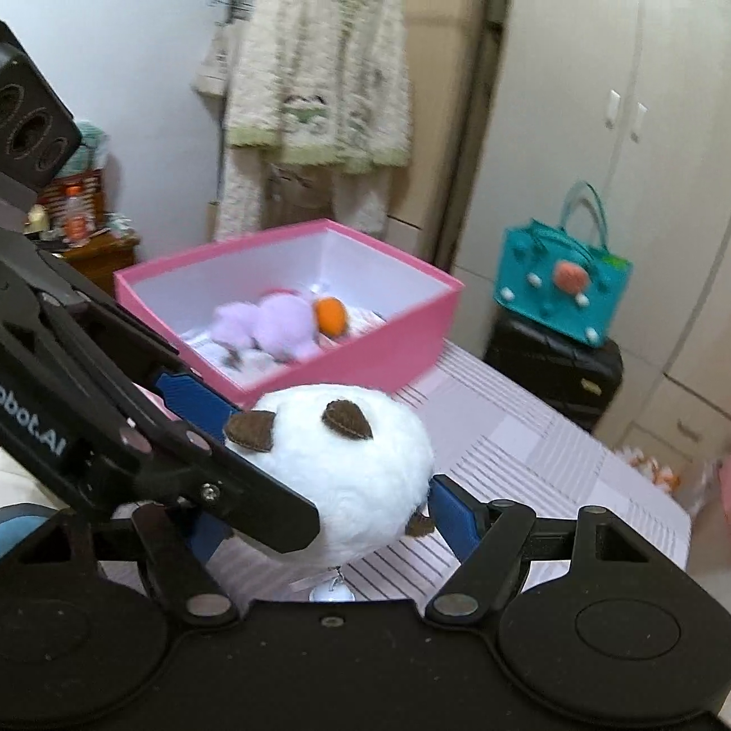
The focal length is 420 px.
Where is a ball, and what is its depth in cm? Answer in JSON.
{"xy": [355, 465], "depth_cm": 12.7}
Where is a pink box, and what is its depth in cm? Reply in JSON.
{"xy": [392, 343], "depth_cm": 36.0}
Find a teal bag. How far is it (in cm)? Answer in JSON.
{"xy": [559, 287], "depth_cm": 80.9}
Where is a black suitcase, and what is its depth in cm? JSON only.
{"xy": [556, 366], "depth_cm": 88.0}
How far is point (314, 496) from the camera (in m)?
0.127
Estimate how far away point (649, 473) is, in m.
0.968
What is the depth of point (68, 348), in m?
0.091
